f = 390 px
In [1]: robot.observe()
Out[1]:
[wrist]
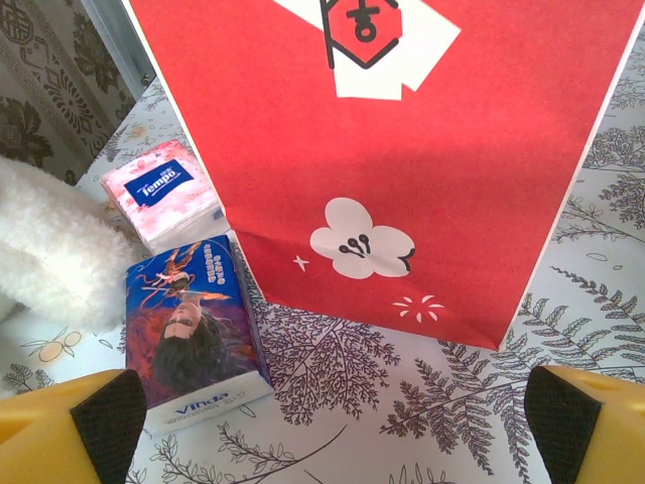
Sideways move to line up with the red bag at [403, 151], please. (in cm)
1.8 cm right

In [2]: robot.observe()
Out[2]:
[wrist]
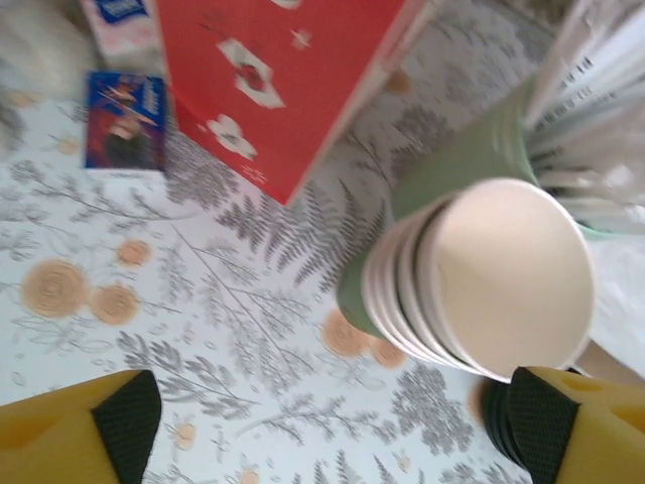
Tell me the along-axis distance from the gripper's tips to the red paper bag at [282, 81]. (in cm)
13.0 cm

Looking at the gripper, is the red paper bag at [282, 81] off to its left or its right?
Left

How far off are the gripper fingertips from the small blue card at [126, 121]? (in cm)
26.1 cm

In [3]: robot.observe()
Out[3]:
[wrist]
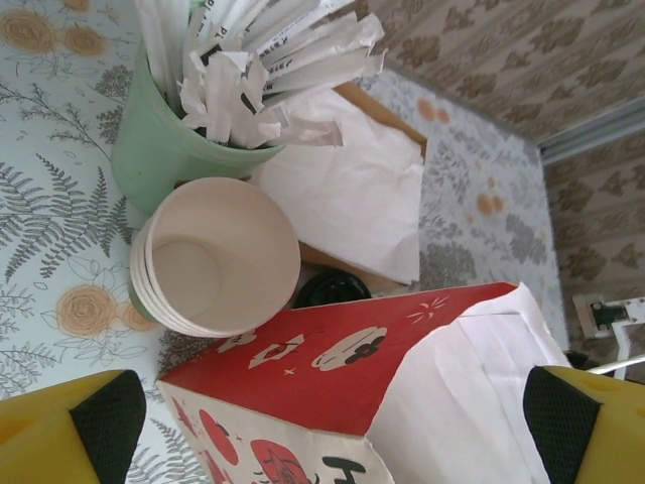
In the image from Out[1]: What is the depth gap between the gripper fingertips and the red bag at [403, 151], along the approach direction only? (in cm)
3.3 cm

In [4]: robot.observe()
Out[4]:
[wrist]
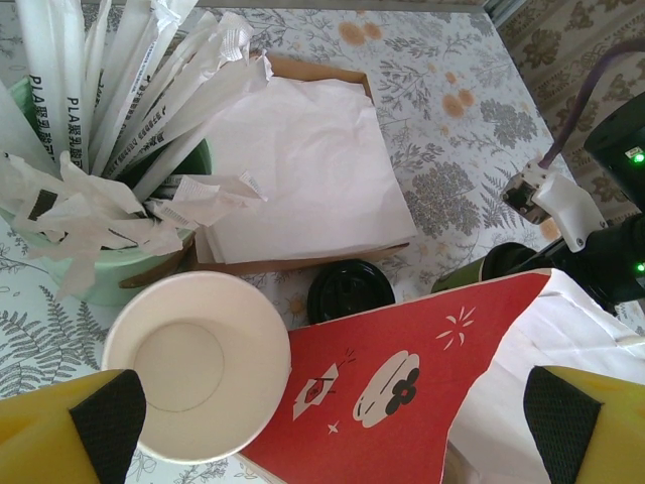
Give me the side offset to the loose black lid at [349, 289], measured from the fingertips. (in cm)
2.0 cm right

